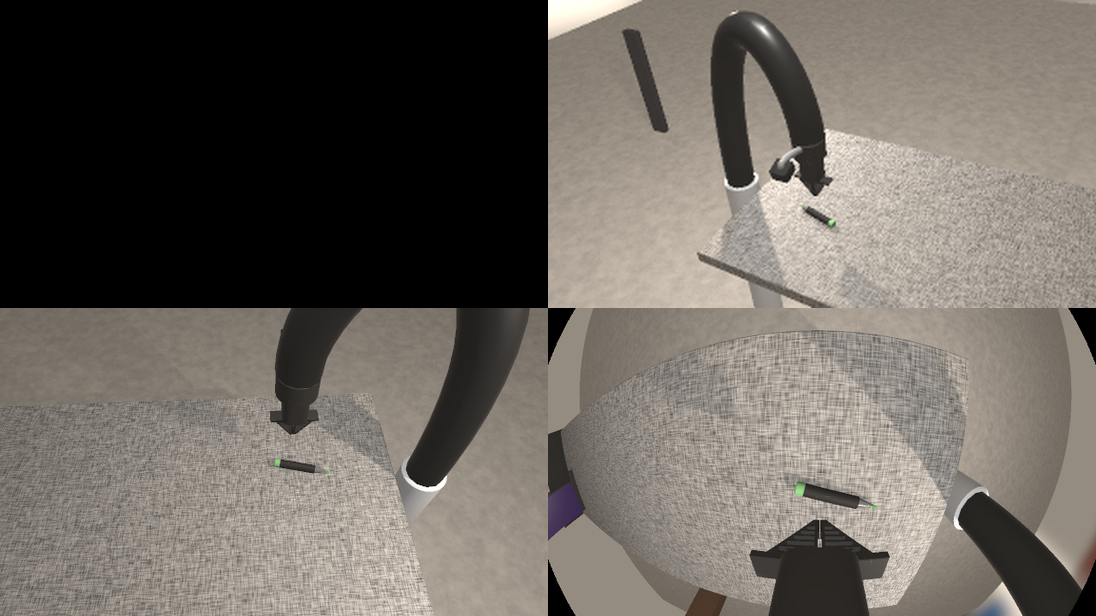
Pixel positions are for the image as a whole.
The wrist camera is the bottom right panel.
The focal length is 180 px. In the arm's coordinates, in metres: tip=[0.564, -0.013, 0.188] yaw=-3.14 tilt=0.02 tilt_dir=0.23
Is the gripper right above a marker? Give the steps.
Marker: at (830, 496)
Where the gripper would land: (821, 478)
Offset right in the picture ≈ 0.012 m
Offset up in the picture ≈ -0.018 m
Picture right, in the arm's axes = (cos(yaw), sin(yaw)) = (cos(-3.14), sin(-3.14)) = (-1.000, -0.002)
Picture up, in the arm's axes = (-sin(yaw), cos(yaw)) = (0.002, -1.000)
Move = offset right · picture right + offset up · picture up = 0.012 · (-1.000, -0.002) + (-0.018) · (0.002, -1.000) = (-0.012, 0.018) m
New position = tip + move = (0.564, -0.013) + (-0.012, 0.018) = (0.552, 0.005) m
Distance to move = √((-0.012)² + 0.018²) = 0.022 m
Lined up (within 0.02 m)? 0.022 ≥ 0.02, so no
